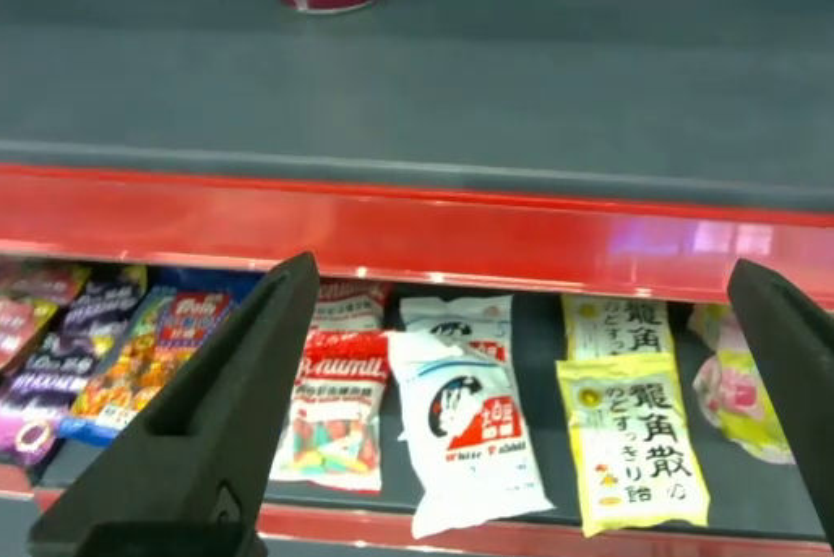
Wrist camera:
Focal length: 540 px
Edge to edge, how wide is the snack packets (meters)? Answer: 0.127 m
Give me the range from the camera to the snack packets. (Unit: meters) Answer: 0.545 m
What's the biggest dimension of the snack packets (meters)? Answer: 0.184 m
